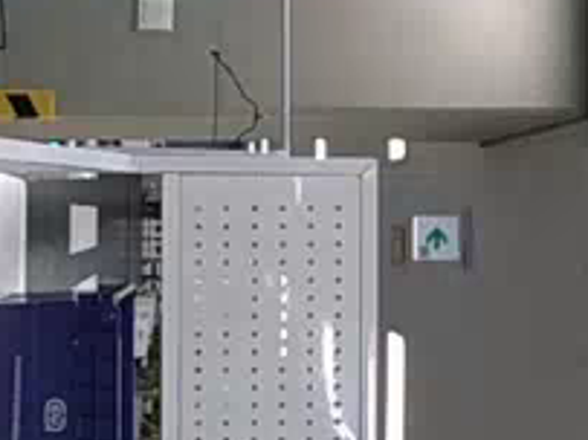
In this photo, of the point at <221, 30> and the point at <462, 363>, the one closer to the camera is the point at <221, 30>.
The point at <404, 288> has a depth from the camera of 13.9 feet.
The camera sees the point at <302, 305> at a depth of 1.9 feet.
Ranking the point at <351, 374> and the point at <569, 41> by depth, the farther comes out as the point at <569, 41>.
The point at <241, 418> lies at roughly 1.9 feet from the camera.
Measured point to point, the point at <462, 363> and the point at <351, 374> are 9.8 feet apart.
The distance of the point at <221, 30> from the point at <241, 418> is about 6.1 feet.
